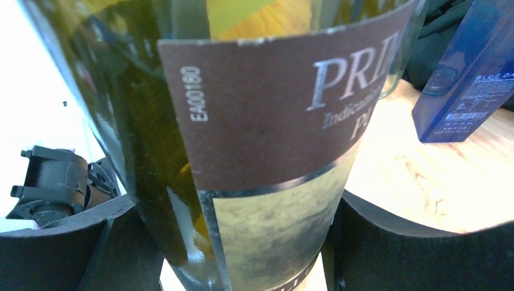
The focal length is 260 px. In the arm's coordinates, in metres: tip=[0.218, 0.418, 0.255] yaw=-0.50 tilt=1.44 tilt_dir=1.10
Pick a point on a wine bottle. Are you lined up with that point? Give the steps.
Wine bottle: pixel (255, 122)
Spot straight below the gripper: (281, 253)
Offset right in the image ≈ 0.023 m, ignoring height (the point only appears left of the landing spot because of the viewpoint)
Offset up in the image ≈ -0.034 m, ignoring height (the point only appears above the landing spot because of the viewpoint)
Image right, in the arm's axes = (cos(yaw), sin(yaw)) = (cos(-0.50), sin(-0.50)) = (0.878, -0.479)
Image up, in the arm's axes = (-sin(yaw), cos(yaw)) = (0.479, 0.878)
Move = offset right · image right + offset up · image up = 0.023 · (0.878, -0.479) + (-0.034) · (0.479, 0.878) = (0.004, -0.041) m
Target = tip + move = (0.218, 0.418) + (0.004, -0.041) = (0.222, 0.377) m
Distance to move = √(0.004² + (-0.041)²) = 0.041 m
Lined up (within 0.02 m)? 0.041 ≥ 0.02, so no
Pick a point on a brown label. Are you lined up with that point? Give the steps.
Brown label: pixel (266, 110)
Spot straight below the gripper: (281, 253)
Offset right in the image ≈ 0.026 m, ignoring height (the point only appears left of the landing spot because of the viewpoint)
Offset up in the image ≈ -0.034 m, ignoring height (the point only appears above the landing spot because of the viewpoint)
Image right, in the arm's axes = (cos(yaw), sin(yaw)) = (cos(-0.50), sin(-0.50)) = (0.878, -0.479)
Image up, in the arm's axes = (-sin(yaw), cos(yaw)) = (0.479, 0.878)
Move = offset right · image right + offset up · image up = 0.026 · (0.878, -0.479) + (-0.034) · (0.479, 0.878) = (0.007, -0.042) m
Target = tip + move = (0.218, 0.418) + (0.007, -0.042) = (0.225, 0.376) m
Distance to move = √(0.007² + (-0.042)²) = 0.043 m
Lined up (within 0.02 m)? 0.043 ≥ 0.02, so no
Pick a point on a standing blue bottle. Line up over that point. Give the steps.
Standing blue bottle: pixel (467, 73)
Spot straight below the gripper: (281, 253)
Offset right in the image ≈ 0.207 m
Offset up in the image ≈ 0.138 m
Image right, in the arm's axes = (cos(yaw), sin(yaw)) = (cos(-0.50), sin(-0.50)) = (0.878, -0.479)
Image up, in the arm's axes = (-sin(yaw), cos(yaw)) = (0.479, 0.878)
Move = offset right · image right + offset up · image up = 0.207 · (0.878, -0.479) + 0.138 · (0.479, 0.878) = (0.248, 0.022) m
Target = tip + move = (0.218, 0.418) + (0.248, 0.022) = (0.466, 0.440) m
Distance to move = √(0.248² + 0.022²) = 0.249 m
Lined up before the move (within 0.02 m)? 0.249 ≥ 0.02, so no
